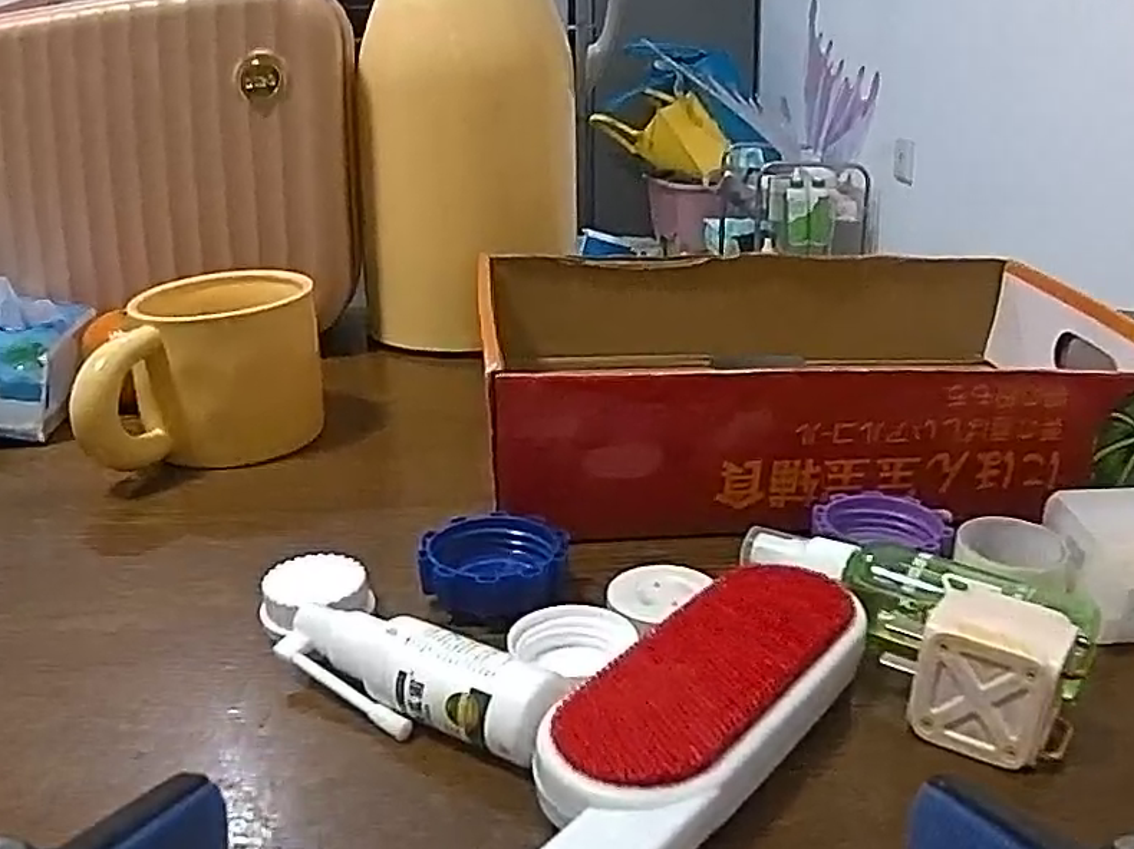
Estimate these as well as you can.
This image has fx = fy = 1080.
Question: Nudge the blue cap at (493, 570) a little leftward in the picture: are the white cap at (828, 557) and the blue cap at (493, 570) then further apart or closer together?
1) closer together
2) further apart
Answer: 2

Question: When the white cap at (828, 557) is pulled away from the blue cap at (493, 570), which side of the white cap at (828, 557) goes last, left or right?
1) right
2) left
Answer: 2

